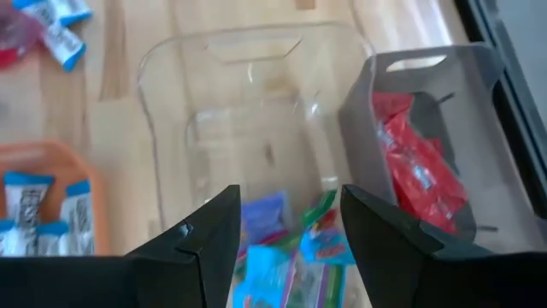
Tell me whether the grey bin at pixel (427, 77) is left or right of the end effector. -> right
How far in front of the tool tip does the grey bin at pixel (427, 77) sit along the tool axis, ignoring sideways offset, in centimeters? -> 20.3cm
